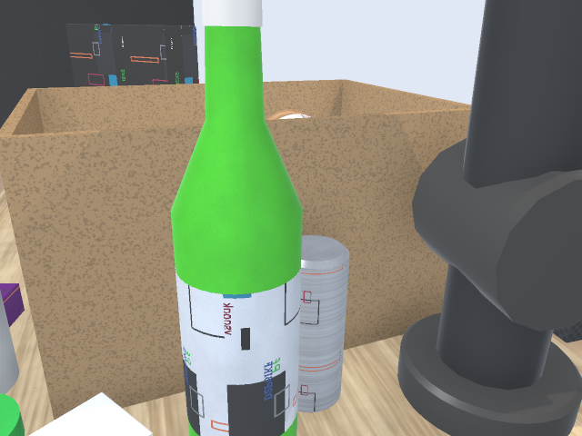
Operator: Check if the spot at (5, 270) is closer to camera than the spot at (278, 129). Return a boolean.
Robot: false
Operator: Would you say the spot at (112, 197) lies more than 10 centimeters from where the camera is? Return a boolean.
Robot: true
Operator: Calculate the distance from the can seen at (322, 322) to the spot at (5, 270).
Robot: approx. 44.9 centimeters
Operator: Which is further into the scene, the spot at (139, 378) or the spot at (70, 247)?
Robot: the spot at (139, 378)
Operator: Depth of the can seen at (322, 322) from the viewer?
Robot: approx. 34.7 centimeters
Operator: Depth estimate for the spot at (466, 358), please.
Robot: approx. 36.5 centimeters
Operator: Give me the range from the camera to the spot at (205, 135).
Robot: approx. 25.3 centimeters
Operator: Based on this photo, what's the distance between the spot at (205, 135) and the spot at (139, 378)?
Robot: approx. 22.5 centimeters
